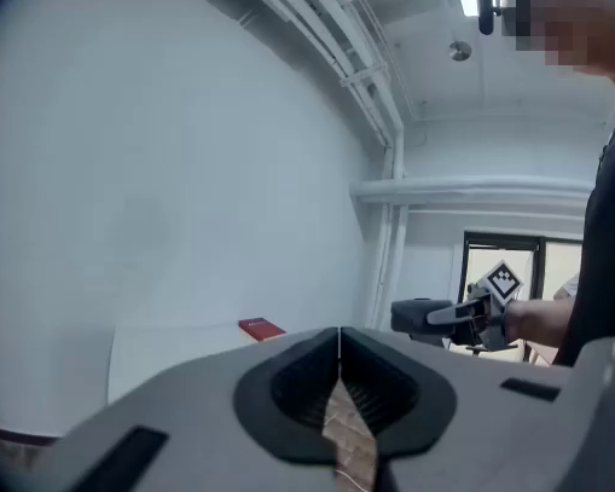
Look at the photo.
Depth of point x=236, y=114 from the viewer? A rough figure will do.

92 cm.

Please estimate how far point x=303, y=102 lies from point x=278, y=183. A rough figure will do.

76 cm.

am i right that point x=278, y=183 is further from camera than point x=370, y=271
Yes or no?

No.

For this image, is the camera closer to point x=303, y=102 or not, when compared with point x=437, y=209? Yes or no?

Yes.

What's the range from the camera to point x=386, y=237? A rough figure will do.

180 cm.

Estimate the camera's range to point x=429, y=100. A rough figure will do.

150 cm.

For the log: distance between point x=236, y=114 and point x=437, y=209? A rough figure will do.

201 cm.

